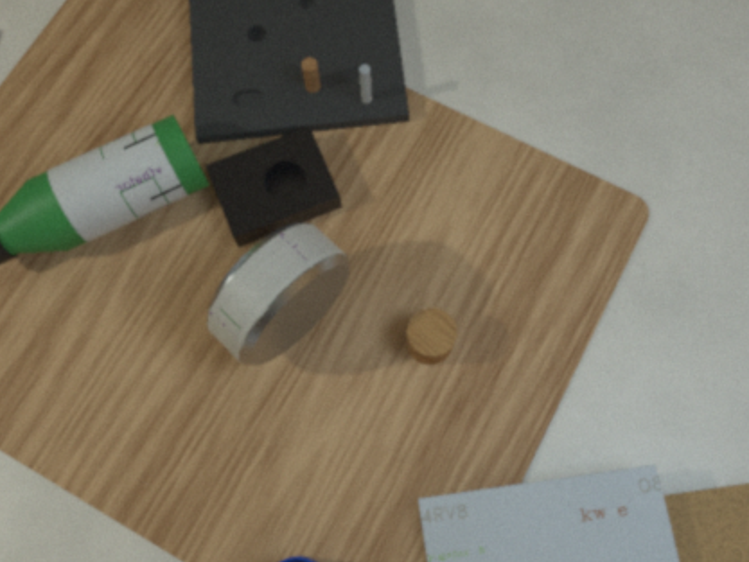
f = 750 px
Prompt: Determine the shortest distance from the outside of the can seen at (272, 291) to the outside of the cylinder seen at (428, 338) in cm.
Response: 4 cm

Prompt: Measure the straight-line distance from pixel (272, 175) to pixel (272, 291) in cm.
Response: 13 cm

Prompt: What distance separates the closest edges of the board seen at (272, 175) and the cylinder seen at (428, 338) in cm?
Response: 9 cm

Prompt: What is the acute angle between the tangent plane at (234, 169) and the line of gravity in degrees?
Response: 90°

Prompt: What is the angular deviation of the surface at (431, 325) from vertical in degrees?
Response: 90°

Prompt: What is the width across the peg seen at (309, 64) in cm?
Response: 1 cm

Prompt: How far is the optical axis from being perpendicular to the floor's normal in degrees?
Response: 72°

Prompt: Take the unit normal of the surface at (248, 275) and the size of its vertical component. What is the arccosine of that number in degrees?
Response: 12°

